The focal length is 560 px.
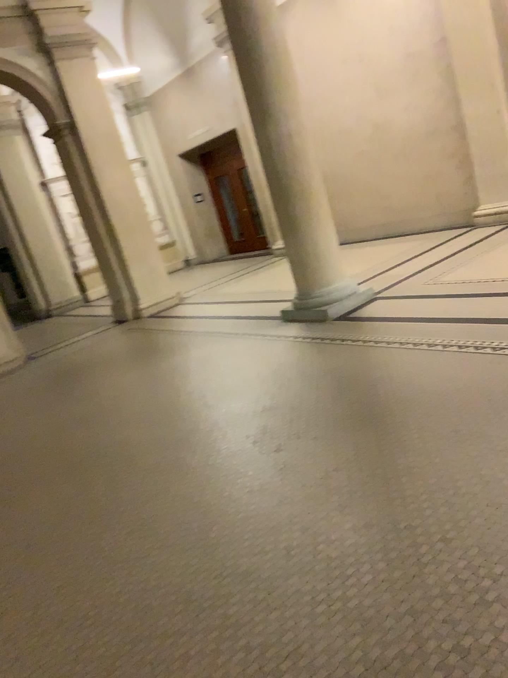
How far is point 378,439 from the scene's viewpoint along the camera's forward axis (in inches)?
117

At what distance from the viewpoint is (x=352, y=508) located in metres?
2.44

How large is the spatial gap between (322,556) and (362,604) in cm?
31

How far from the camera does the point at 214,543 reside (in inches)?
97.5

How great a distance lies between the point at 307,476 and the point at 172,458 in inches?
39.6

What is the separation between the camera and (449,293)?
16.4ft

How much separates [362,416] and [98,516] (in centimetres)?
157

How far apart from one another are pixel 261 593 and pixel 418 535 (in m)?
0.63

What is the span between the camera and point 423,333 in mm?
4293

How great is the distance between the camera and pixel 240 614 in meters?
2.02

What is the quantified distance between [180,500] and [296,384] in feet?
4.76

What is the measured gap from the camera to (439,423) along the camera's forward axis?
293 cm

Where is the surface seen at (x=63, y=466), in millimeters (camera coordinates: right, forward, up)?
(-1281, 3818, -910)

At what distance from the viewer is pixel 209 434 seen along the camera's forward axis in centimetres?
366

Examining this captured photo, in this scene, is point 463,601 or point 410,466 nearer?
point 463,601

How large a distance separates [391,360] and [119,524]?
2.15 m

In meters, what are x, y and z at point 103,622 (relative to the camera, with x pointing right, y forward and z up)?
(-0.58, 2.19, -1.13)

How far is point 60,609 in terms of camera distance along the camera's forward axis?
234cm

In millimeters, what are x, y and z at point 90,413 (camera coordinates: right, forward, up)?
(-1378, 4777, -690)
